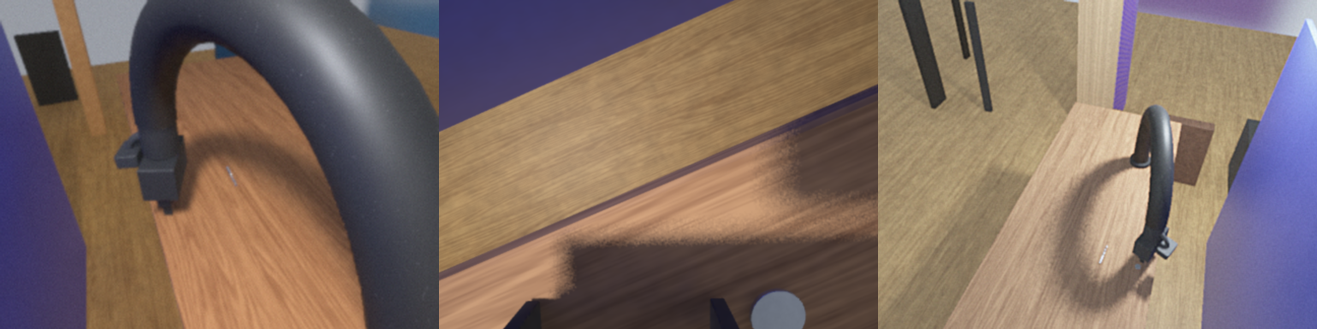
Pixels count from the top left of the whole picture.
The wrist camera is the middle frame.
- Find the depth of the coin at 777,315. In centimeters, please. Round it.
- 10cm
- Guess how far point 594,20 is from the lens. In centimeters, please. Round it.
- 68cm
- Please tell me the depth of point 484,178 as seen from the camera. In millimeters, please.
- 923mm
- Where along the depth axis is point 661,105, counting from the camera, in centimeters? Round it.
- 94cm
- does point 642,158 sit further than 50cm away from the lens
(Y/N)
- Y
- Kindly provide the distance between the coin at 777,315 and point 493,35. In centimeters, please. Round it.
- 66cm
